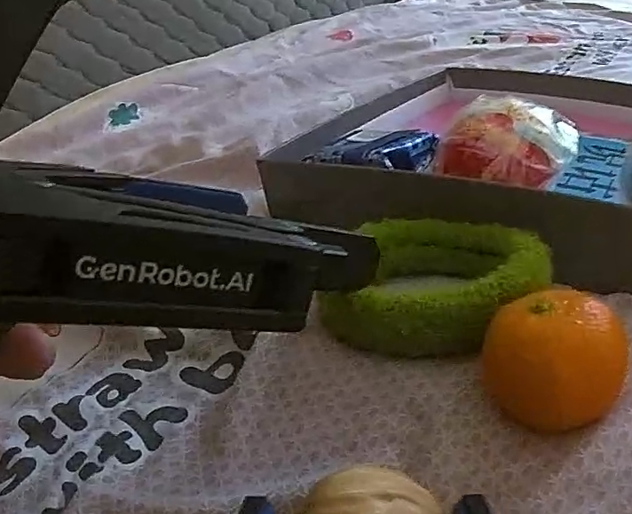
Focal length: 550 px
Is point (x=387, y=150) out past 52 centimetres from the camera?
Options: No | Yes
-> No
